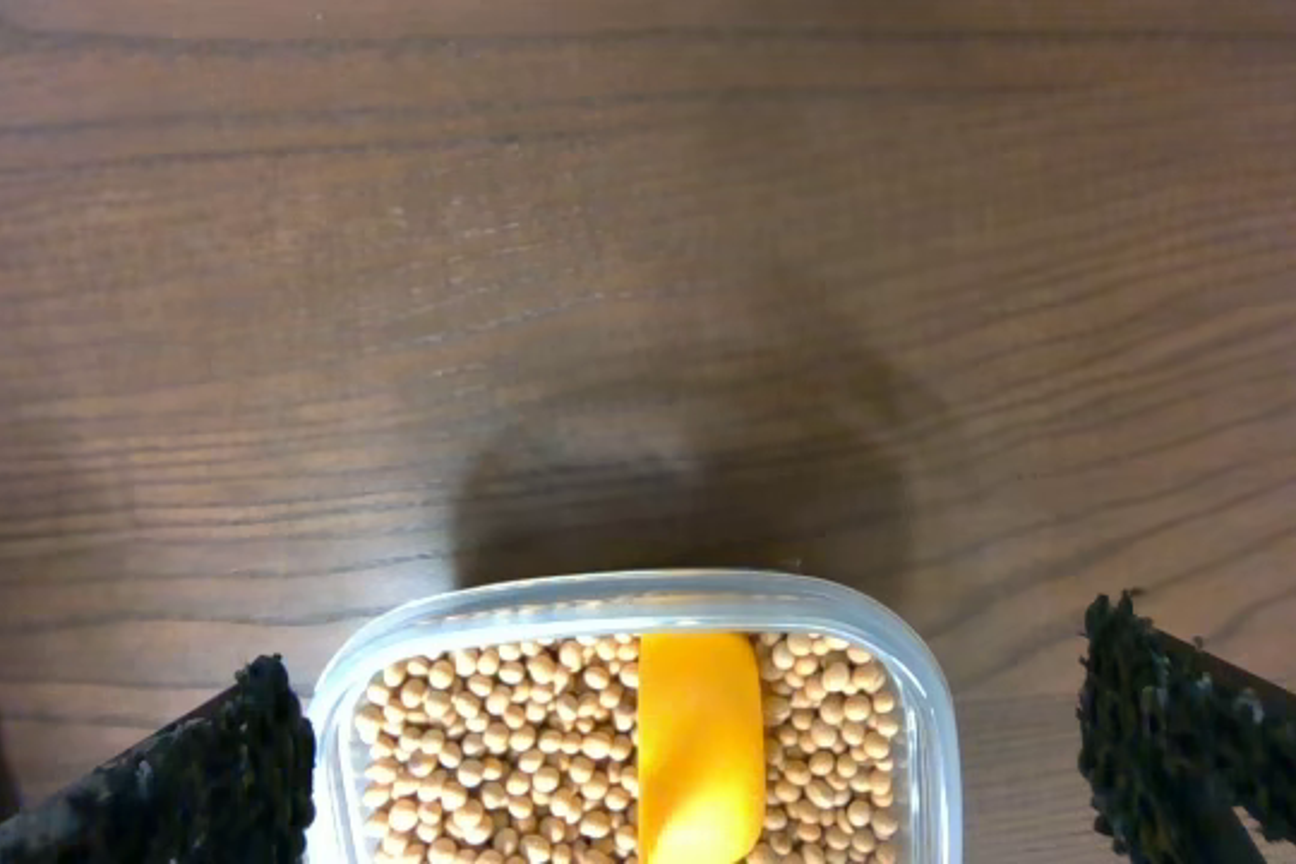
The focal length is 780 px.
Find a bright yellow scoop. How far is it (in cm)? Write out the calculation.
Pixel: (702, 697)
Edges: (639, 748), (762, 748)
Size in pixels = 762 − 639 = 123 px
Real size ≈ 3.0 cm
Depth = focal length × real size / size in pixels = 780 × 3.0 / 123 = 19.0 cm
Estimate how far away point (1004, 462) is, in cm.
24.8
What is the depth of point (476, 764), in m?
0.200
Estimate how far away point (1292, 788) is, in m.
0.062
